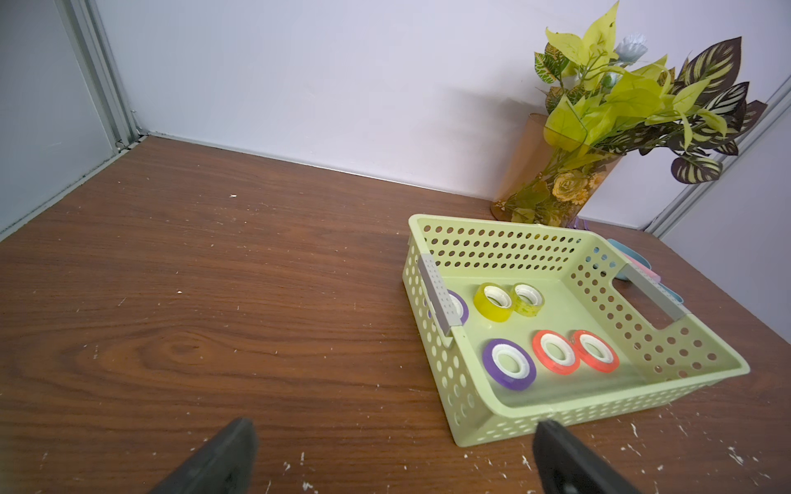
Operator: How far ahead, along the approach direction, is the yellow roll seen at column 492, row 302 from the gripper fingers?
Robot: 21.7cm.
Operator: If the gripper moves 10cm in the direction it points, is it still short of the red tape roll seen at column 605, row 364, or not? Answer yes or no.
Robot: Yes.
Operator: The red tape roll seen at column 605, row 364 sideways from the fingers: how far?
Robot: Right 24.9cm.
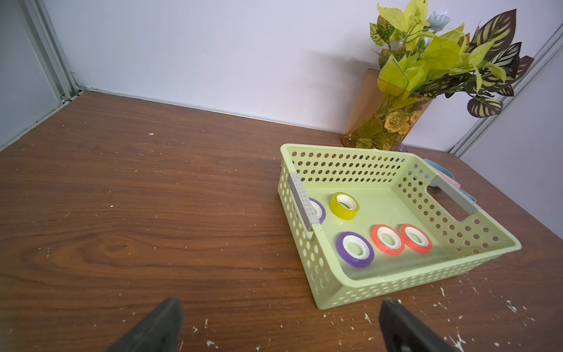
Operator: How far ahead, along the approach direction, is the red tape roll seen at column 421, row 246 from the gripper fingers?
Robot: 19.6cm.
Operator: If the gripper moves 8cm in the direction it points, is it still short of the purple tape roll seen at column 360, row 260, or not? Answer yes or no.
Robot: Yes.
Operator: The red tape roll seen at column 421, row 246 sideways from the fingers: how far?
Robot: Right 23.5cm.
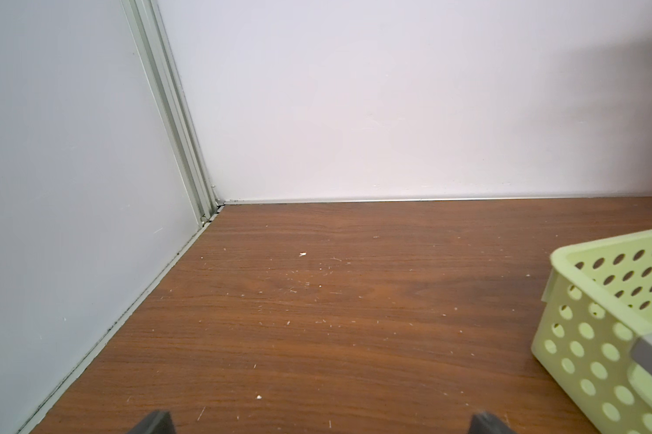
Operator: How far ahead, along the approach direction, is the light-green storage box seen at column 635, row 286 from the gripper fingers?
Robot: 11.5cm.
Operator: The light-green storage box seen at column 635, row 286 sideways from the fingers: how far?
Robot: Right 22.4cm.
